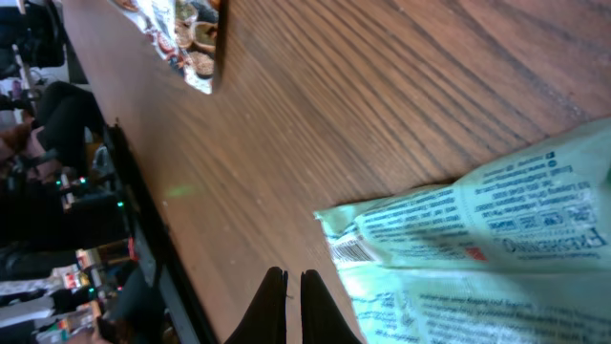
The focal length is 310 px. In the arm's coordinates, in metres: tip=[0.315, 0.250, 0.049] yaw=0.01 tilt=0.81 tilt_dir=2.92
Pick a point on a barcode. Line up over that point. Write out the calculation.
Barcode: at (347, 252)
Spot straight below the gripper: (394, 230)
Error right in the picture ≈ -0.025 m
Error up in the picture ≈ -0.022 m
Picture right, in the arm's axes = (cos(yaw), sin(yaw)) = (cos(0.01), sin(0.01)) = (1.000, 0.010)
Picture up, in the arm's axes = (-sin(yaw), cos(yaw)) = (-0.010, 1.000)
Move = error right · picture right + error up · picture up = -0.025 · (1.000, 0.010) + (-0.022) · (-0.010, 1.000) = (-0.025, -0.022) m
New position = tip + move = (0.315, 0.250) + (-0.025, -0.022) = (0.290, 0.228) m
Length of the move = √((-0.025)² + (-0.022)²) = 0.033 m
Lined up before the move (within 0.02 m)? 0.033 ≥ 0.02, so no
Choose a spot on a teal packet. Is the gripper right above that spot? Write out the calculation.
Teal packet: at (495, 238)
Spot straight below the gripper: (394, 230)
Error right in the picture ≈ 0.038 m
Error up in the picture ≈ 0.013 m (measured parallel to the ground, though from here the point appears below the landing spot)
Picture right, in the arm's axes = (cos(yaw), sin(yaw)) = (cos(0.01), sin(0.01)) = (1.000, 0.010)
Picture up, in the arm's axes = (-sin(yaw), cos(yaw)) = (-0.010, 1.000)
Move = error right · picture right + error up · picture up = 0.038 · (1.000, 0.010) + 0.013 · (-0.010, 1.000) = (0.038, 0.013) m
New position = tip + move = (0.315, 0.250) + (0.038, 0.013) = (0.353, 0.263) m
Length of the move = √(0.038² + 0.013²) = 0.040 m
Lined up (within 0.02 m)? 0.040 ≥ 0.02, so no
